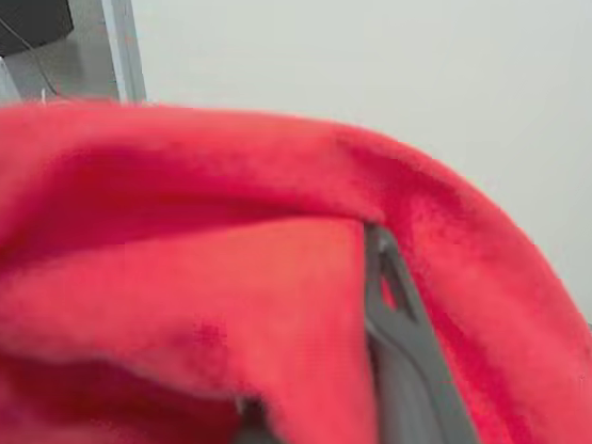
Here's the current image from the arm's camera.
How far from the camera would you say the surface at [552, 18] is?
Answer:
0.514 m, roughly.
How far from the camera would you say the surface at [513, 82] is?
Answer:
0.566 m, roughly.
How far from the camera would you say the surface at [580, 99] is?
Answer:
0.536 m, roughly.
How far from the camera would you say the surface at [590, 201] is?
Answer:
0.585 m, roughly.
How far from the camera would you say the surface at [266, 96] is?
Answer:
0.762 m, roughly.
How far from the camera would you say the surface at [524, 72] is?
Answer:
0.554 m, roughly.
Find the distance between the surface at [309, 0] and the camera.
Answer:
Maybe 0.652 m.
